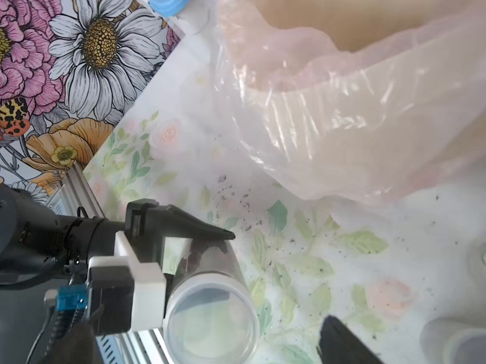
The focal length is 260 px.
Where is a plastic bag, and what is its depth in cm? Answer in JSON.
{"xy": [399, 60], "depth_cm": 13.0}
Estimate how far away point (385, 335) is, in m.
0.300
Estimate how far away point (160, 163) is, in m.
0.566
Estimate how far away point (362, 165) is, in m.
0.164
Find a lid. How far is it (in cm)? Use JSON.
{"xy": [210, 323], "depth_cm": 15.6}
